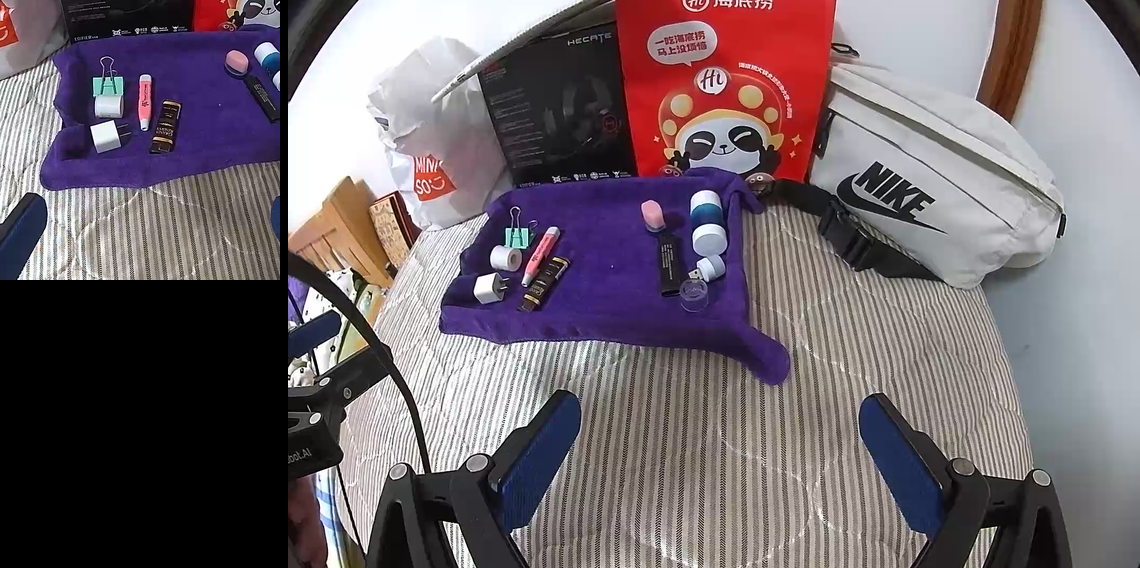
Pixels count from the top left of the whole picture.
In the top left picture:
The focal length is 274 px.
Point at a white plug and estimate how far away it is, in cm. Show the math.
Location: (107, 136)
Edge pixels: (106, 121), (115, 148)
Size in the image = sqrt((115 - 106)^2 + (148 - 121)^2) = 28 px
Real size ≈ 3.2 cm
Distance from the camera = focal length * real size / size in the image = 274 * 3.2 / 28 = 31.3 cm
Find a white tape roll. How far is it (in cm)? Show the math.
Location: (108, 106)
Edge pixels: (94, 106), (123, 106)
Size in the image = 123 - 94 = 29 px
Real size ≈ 3.5 cm
Distance from the camera = focal length * real size / size in the image = 274 * 3.5 / 29 = 33.1 cm
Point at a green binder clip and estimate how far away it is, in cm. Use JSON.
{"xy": [108, 82], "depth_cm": 35.9}
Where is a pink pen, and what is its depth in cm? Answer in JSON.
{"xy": [144, 100], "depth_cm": 34.5}
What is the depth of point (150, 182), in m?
0.285
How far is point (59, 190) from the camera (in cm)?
28.7
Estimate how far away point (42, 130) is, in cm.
33.8
